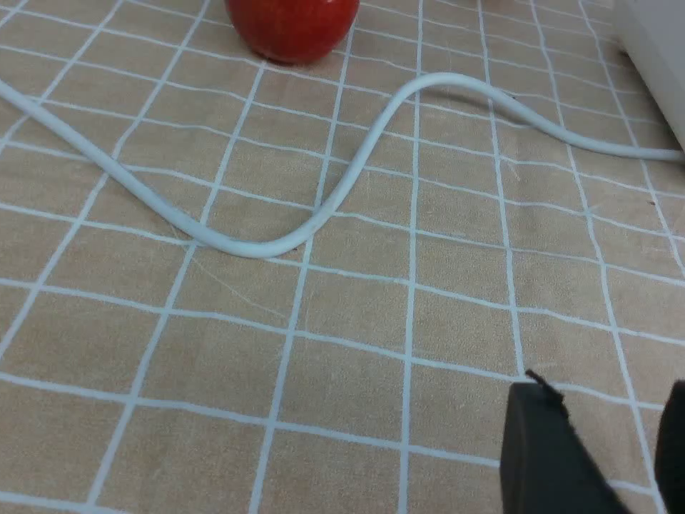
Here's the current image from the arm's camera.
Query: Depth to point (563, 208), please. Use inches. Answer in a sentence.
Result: Seen from the camera, point (563, 208) lies at a depth of 13.7 in.
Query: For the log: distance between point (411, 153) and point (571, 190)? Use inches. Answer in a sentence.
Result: The straight-line distance between point (411, 153) and point (571, 190) is 3.7 in.
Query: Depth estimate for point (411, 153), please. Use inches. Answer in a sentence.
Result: Measured from the camera, point (411, 153) is 13.8 in away.
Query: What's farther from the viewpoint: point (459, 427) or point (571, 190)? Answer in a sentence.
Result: Of point (459, 427) and point (571, 190), the one farther from the camera is point (571, 190).
